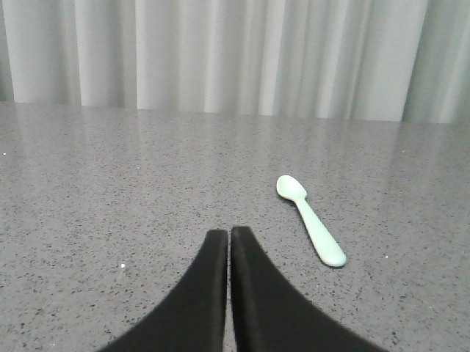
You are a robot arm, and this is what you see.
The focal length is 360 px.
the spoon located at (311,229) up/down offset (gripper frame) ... down: 115 mm
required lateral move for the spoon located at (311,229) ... right
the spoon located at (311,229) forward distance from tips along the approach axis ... 190 mm
